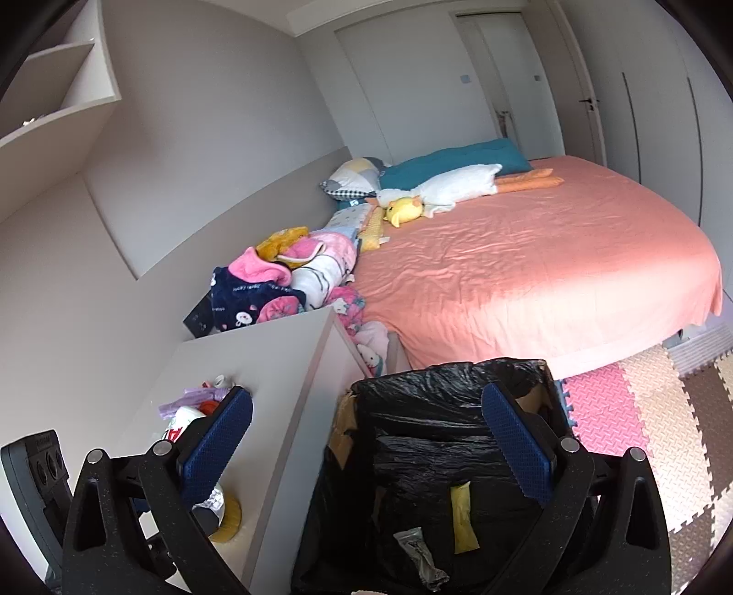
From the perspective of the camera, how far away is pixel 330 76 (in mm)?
2086

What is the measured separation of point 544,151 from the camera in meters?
2.919

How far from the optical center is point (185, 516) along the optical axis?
4.1cm

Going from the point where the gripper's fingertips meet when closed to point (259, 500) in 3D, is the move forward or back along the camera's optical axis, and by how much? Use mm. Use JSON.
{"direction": "forward", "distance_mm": 109}

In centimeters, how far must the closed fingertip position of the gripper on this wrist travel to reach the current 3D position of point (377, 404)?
35.7

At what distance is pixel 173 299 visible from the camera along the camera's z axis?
2.174ft

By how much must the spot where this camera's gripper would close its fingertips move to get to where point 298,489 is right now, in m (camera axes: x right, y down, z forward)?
(-0.088, 0.191, 0.167)

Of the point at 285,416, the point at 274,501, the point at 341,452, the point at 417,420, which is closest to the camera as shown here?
the point at 274,501

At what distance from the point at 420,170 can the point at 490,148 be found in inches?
20.72

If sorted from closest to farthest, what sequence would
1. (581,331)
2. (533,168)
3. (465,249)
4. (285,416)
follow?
(285,416) < (581,331) < (465,249) < (533,168)

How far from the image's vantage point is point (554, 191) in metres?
1.130

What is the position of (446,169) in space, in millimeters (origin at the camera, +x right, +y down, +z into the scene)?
(509, -887, 1584)

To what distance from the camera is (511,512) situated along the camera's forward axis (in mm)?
330

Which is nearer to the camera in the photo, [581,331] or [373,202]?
[581,331]

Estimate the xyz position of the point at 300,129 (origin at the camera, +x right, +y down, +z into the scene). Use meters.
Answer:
(-0.465, -1.259, 1.643)

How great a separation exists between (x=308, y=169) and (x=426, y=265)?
45.12 inches

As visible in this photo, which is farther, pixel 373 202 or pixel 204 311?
pixel 373 202

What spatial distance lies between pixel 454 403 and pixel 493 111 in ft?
9.926

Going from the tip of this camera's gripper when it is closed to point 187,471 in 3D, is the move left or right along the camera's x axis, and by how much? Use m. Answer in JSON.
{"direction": "left", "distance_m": 0.054}

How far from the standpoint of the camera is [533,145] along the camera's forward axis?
115.52 inches

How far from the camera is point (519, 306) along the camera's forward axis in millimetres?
756

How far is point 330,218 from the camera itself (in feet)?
5.986

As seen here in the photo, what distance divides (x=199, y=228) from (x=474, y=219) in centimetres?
115.0

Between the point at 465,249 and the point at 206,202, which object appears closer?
the point at 206,202

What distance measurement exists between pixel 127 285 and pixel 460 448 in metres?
0.849

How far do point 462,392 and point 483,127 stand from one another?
293.7 centimetres

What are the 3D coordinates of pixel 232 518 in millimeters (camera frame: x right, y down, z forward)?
(-143, 223, 212)
